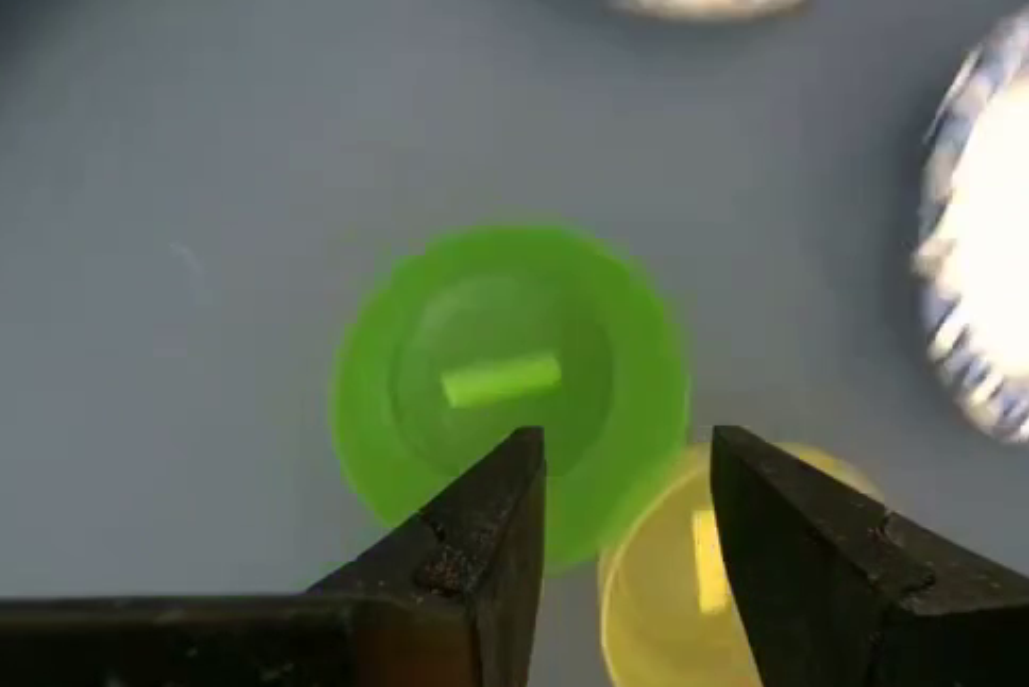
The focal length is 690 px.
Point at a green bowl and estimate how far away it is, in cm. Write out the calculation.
Location: (511, 334)
Endpoints: (345, 339), (682, 436)
Apparent size = √((682 − 345)² + (436 − 339)²) = 351 px
Actual size ≈ 14.3 cm
Distance from the camera = focal length × actual size ÷ apparent size = 690 × 14.3 ÷ 351 = 28.1 cm
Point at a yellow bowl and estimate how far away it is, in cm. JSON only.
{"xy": [677, 649], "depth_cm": 30.3}
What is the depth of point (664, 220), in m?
0.28
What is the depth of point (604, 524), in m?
0.28
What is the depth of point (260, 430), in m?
0.26
